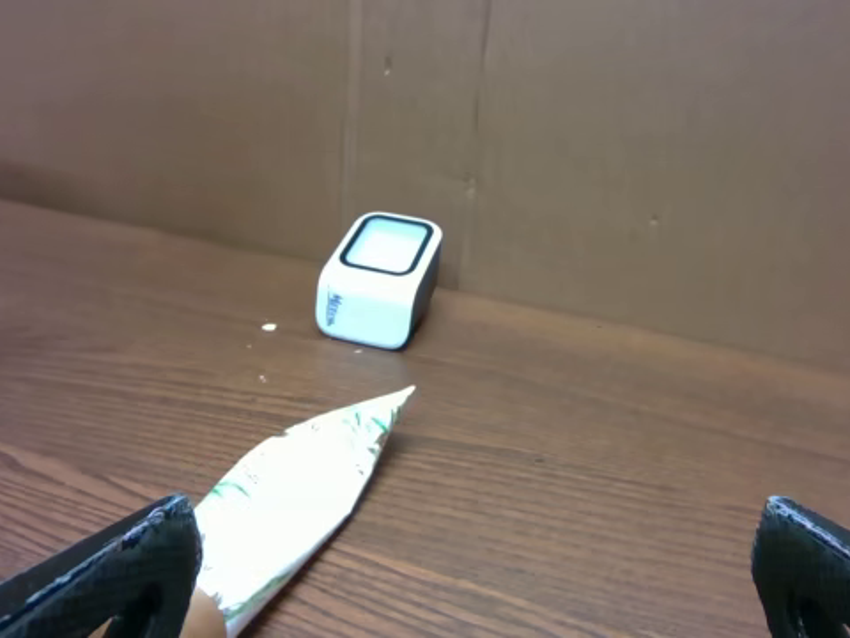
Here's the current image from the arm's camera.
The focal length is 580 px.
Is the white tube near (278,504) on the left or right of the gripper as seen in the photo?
Left
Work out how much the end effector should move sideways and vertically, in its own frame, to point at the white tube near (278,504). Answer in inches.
Left 3.9 inches, down 5.4 inches
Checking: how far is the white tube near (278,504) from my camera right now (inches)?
11.5 inches
